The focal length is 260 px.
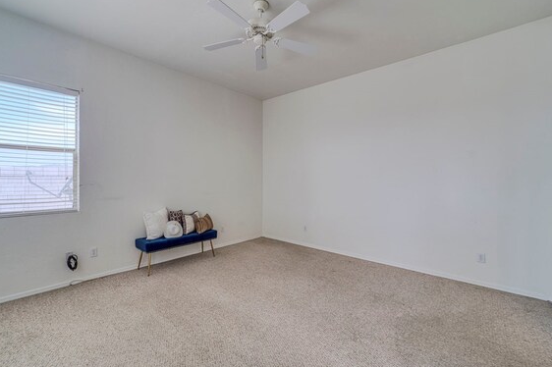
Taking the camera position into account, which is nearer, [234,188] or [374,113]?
[374,113]

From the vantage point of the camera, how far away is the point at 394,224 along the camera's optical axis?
154 inches

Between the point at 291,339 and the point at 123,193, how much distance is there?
9.17 ft

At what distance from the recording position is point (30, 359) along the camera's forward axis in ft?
5.72

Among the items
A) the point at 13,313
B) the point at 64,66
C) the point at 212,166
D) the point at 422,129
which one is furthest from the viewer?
the point at 212,166

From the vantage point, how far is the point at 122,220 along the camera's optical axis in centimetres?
339

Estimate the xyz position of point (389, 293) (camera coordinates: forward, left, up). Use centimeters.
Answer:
(297, -126, -124)

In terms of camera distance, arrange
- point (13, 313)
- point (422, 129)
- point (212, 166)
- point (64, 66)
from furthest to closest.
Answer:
point (212, 166) > point (422, 129) > point (64, 66) > point (13, 313)

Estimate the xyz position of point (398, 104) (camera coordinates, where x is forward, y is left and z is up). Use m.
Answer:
(3.86, -1.78, 1.16)

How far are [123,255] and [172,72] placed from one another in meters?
2.82

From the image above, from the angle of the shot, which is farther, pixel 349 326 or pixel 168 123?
pixel 168 123

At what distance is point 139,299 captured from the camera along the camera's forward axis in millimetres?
2655

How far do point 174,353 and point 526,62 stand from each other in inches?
178

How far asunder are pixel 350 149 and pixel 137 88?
3410 millimetres

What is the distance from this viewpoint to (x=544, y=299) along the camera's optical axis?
2.90m

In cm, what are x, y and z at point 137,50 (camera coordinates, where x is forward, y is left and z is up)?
(330, 187, 178)

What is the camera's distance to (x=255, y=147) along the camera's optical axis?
17.8 feet

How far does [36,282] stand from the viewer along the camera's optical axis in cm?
268

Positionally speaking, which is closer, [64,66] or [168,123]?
[64,66]

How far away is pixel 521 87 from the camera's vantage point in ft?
9.91

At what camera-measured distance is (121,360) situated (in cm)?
178

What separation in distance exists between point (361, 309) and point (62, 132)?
3840 millimetres

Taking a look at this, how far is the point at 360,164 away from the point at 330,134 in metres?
0.78
